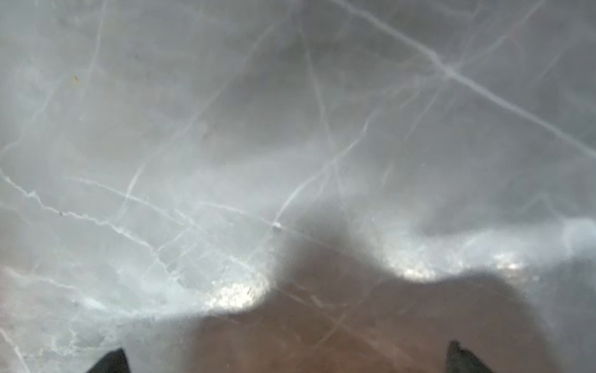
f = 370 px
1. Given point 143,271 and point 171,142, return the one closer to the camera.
It's point 171,142.
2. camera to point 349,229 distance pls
5.2 inches from the camera.
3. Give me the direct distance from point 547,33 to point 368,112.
About 2.0 inches.
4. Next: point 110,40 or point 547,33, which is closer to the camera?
Point 547,33 is closest.
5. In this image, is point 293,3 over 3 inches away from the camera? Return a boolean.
True
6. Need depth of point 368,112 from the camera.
Somewhere near 4.6 inches.
